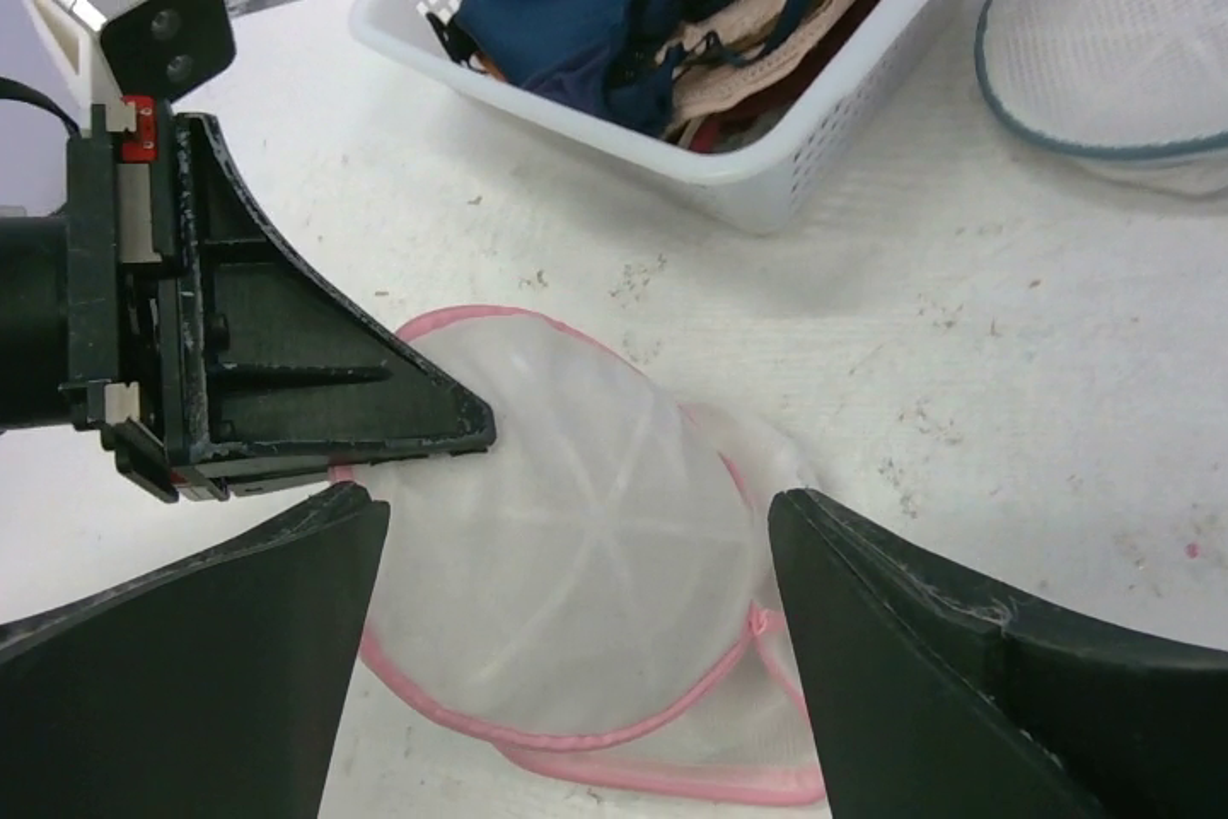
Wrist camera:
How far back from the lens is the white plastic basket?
Around 34.9 cm.
